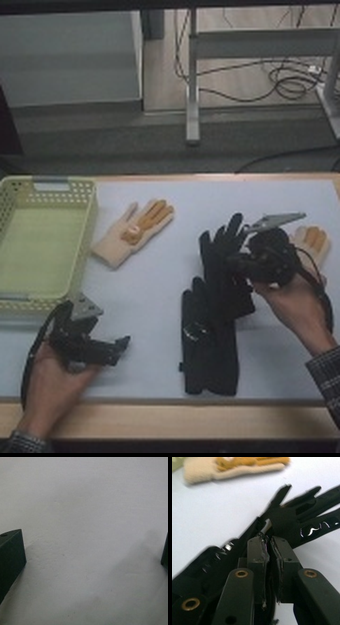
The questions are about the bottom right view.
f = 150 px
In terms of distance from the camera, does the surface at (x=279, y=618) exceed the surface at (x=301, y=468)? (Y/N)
N
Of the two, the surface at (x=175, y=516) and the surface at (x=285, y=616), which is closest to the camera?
The surface at (x=285, y=616)
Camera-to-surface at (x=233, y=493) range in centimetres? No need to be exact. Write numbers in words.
Twenty-seven centimetres
